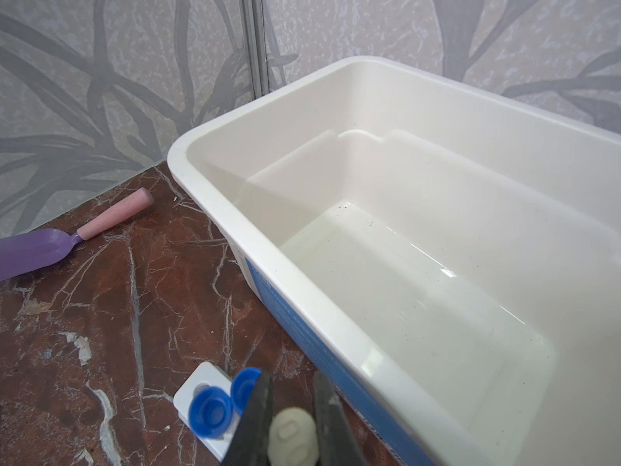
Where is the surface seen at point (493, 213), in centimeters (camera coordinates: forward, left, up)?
(26.1, -17.0, 1.7)

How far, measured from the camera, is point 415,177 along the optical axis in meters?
0.300

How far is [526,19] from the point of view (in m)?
0.297

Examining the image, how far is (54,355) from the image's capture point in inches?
9.95

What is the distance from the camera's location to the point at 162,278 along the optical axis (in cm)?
31.1

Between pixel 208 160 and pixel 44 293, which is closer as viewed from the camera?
pixel 208 160

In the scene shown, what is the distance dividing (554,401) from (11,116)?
70.1 centimetres

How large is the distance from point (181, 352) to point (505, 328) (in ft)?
1.100

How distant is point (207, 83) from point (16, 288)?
0.445 m

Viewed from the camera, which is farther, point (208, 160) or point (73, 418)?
point (73, 418)

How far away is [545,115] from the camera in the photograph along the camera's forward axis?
0.210m

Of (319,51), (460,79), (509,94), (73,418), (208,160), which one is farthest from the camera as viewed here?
(319,51)

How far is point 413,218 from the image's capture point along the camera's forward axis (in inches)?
12.86

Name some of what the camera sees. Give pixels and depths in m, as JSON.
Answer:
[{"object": "purple scoop", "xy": [31, 254], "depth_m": 0.304}, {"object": "white-capped tube", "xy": [293, 438], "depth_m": 0.071}]

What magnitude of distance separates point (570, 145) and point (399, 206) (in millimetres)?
153

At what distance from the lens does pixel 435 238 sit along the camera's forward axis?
1.043 feet

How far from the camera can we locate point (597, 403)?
216 mm

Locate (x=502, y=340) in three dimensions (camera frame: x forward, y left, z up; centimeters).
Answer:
(27.9, -19.0, -10.1)
